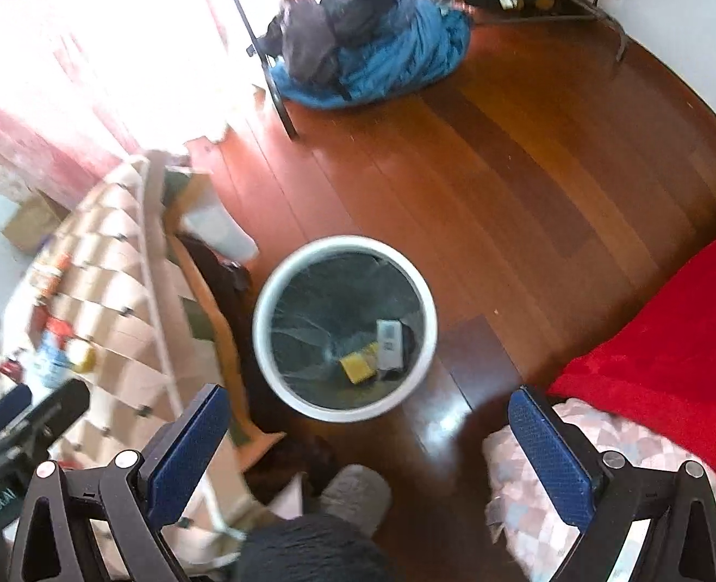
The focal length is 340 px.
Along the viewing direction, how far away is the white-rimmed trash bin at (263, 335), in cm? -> 45.7 centimetres
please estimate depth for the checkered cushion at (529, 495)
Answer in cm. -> 24.1 centimetres
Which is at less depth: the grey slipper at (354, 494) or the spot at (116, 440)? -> the spot at (116, 440)
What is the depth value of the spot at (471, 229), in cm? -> 71.8 centimetres
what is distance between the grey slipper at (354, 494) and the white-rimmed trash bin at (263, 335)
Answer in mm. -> 351 millimetres
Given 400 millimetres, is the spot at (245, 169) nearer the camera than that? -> no
